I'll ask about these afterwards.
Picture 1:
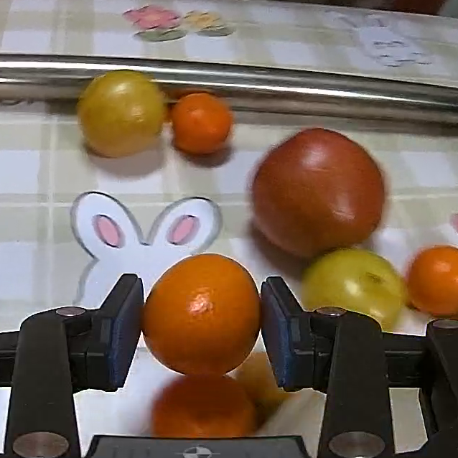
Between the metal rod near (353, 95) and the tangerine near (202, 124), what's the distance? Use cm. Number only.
11.0
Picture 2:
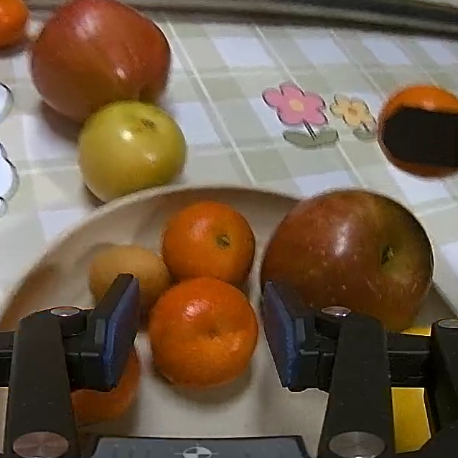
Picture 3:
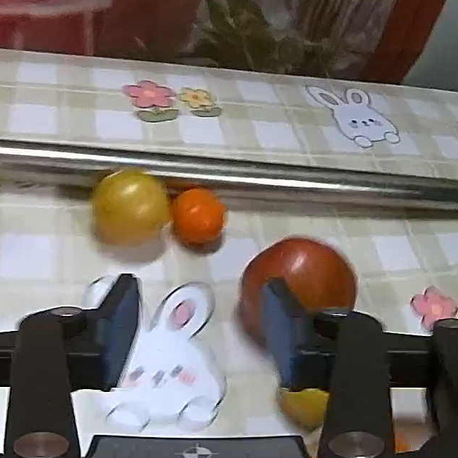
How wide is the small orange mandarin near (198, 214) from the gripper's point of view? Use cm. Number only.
3.5
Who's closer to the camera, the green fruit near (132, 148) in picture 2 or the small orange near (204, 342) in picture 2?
small orange
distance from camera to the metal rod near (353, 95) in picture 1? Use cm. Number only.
33.9
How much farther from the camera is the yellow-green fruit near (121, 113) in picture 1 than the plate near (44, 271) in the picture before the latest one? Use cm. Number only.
8.9
